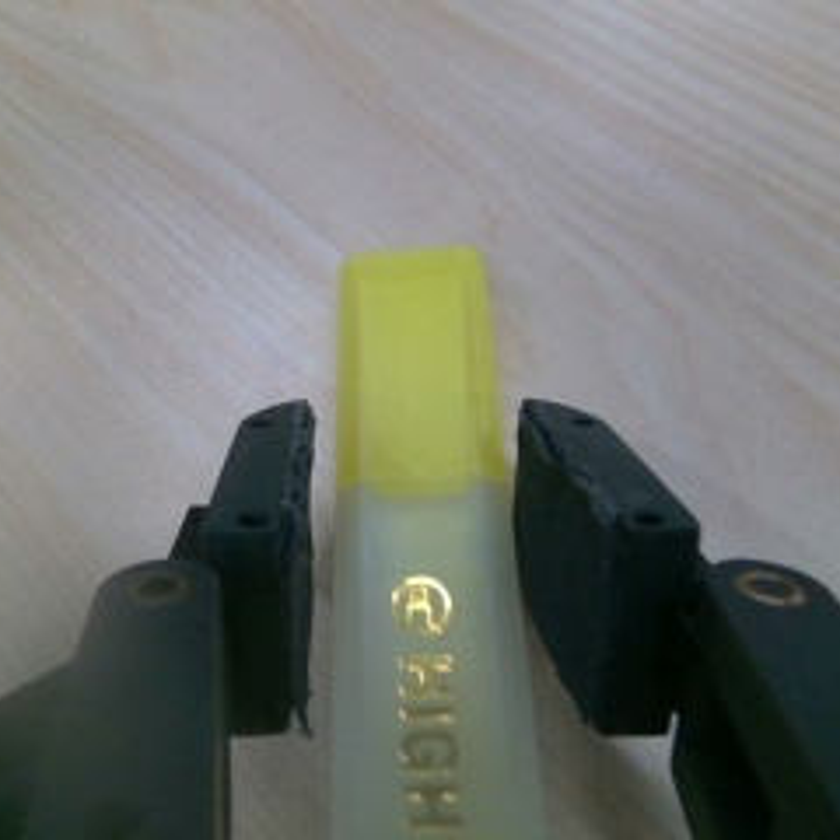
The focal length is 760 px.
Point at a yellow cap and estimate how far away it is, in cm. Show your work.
Pixel: (418, 376)
Endpoints: (341, 372), (495, 372)
Apparent span = 495 − 341 = 154 px
Real span ≈ 2.1 cm
Depth = focal length × real span ÷ apparent span = 760 × 2.1 ÷ 154 = 10.4 cm
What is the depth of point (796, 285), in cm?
12.5
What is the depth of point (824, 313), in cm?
12.2
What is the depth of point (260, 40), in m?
0.168
